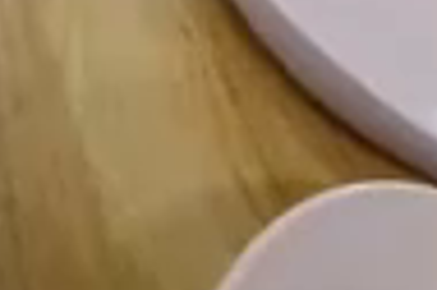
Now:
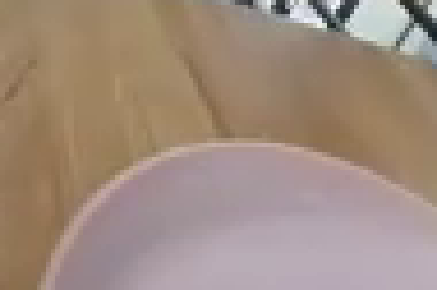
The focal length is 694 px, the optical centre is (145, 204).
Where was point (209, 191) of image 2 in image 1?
out of view
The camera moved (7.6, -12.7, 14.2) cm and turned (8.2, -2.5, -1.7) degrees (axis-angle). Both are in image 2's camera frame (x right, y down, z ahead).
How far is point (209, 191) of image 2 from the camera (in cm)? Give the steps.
Same point in image 1: out of view, so can't triangulate
Depth: about 24.7 cm
